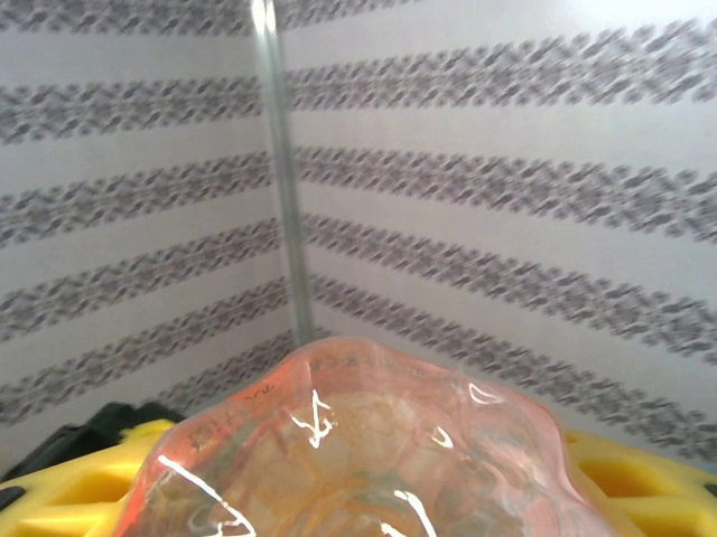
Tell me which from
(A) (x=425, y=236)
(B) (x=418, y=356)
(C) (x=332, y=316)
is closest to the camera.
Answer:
(A) (x=425, y=236)

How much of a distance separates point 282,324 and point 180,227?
0.329m

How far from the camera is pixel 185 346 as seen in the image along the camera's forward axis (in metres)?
0.839

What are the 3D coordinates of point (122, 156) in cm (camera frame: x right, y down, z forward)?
(-37.1, -18.4, 68.6)

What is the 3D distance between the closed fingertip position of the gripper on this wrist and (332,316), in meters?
0.877

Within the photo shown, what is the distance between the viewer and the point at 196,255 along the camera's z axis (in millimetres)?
811

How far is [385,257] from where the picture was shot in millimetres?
789

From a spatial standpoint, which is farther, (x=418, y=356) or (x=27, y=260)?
(x=418, y=356)

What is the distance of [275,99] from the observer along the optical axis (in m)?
0.826

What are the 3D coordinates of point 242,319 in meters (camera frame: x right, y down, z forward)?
(-0.242, 0.096, 0.917)

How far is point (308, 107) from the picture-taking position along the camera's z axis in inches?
31.54

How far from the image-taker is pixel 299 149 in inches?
33.78

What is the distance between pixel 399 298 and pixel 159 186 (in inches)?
17.87

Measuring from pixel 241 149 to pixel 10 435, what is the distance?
1.950 feet

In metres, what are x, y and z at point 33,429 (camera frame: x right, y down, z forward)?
(-0.512, 0.245, 0.685)

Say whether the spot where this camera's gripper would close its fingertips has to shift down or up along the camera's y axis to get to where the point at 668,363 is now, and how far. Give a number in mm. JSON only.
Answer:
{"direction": "down", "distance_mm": 69}

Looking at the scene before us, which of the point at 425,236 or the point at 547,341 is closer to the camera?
the point at 547,341

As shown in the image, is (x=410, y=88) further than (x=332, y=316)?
No

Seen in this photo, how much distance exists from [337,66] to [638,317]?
1.882ft

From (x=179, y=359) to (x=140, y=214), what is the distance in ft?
0.941

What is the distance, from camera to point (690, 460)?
52.1cm

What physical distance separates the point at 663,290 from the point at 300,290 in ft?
2.254

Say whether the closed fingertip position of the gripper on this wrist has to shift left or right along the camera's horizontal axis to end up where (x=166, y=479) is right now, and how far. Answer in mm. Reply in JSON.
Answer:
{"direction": "left", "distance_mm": 30}

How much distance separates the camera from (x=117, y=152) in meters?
0.679

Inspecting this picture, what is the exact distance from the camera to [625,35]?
43.8 centimetres

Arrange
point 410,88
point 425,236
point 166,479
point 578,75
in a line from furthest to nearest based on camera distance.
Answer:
point 425,236
point 410,88
point 578,75
point 166,479

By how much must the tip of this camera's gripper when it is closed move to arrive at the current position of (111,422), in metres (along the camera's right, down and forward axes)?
(-0.122, 0.038, 0.121)
